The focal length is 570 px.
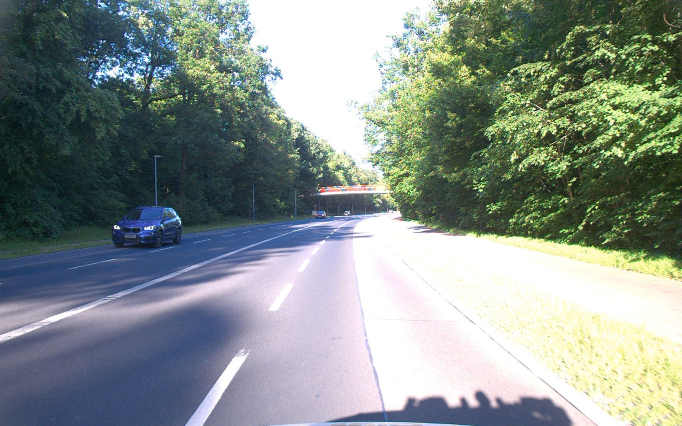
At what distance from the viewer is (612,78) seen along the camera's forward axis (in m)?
15.0

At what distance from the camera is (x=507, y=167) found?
22995 millimetres

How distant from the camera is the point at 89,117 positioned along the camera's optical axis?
29.3 meters

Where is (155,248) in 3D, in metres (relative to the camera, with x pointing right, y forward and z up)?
(-7.67, 23.02, -1.49)

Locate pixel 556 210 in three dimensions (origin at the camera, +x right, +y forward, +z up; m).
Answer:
(8.45, 23.12, -0.04)

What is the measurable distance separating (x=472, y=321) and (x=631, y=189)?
37.6 ft

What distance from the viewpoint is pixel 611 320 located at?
6.63m

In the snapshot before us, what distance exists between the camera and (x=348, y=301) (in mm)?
9691

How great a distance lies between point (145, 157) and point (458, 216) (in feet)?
79.6

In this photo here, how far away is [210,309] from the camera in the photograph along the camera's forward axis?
897 centimetres

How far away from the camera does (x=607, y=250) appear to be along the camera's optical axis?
17864 mm

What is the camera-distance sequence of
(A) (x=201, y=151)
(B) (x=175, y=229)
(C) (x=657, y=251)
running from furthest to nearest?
(A) (x=201, y=151)
(B) (x=175, y=229)
(C) (x=657, y=251)

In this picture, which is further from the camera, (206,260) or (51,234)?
(51,234)

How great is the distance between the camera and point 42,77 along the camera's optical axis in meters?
27.8

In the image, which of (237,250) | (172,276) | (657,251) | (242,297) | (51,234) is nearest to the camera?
(242,297)

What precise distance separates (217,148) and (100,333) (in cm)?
4128

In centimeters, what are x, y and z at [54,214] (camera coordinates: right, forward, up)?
(-1501, 2953, -22)

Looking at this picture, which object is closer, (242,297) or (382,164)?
(242,297)

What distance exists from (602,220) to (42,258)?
18.9 m

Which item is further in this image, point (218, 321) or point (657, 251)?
point (657, 251)

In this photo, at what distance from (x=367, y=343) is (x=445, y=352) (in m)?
0.93

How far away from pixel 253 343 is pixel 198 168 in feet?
202

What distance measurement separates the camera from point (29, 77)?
24006 millimetres
